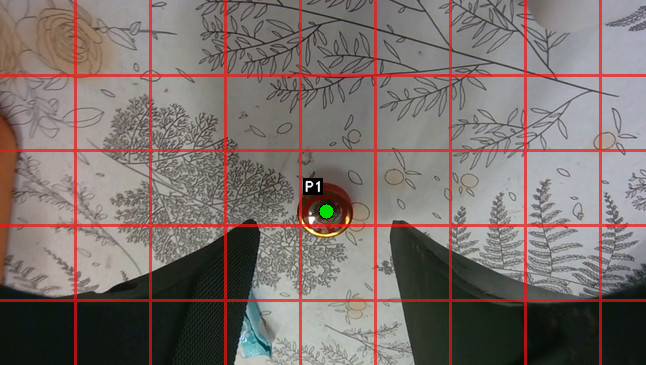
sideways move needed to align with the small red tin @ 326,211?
Relative to the jaws, the side-to-side position of the small red tin @ 326,211 is 0.1 cm right.
